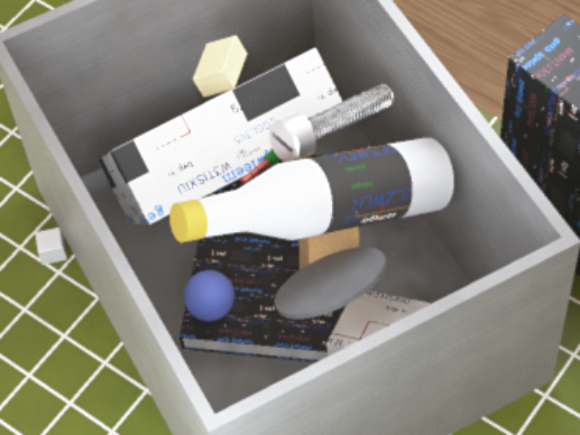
How far does the camera sit from the ball at (209, 295)?
About 4.1 ft.

Along the viewing direction, how far away is the box at (214, 139)?
About 4.0 ft.

What is the true 3D distance from the cube at (50, 245) to the box at (214, 139)?
About 0.7 ft.

How far back from the lens is the coaster at (331, 282)?
About 3.8 ft.

How far from the ball at (209, 295) is the coaster at (331, 282)?
About 0.4 ft.

Taking 2.5 ft as the threshold, is the spot at pixel (94, 131) beyond it from the camera?
Yes.

I need to know if the cube at (50, 245) is closer than 10 ft to the camera.
Yes.

At what distance from the camera does the spot at pixel (298, 250) appear?
About 4.4 ft.

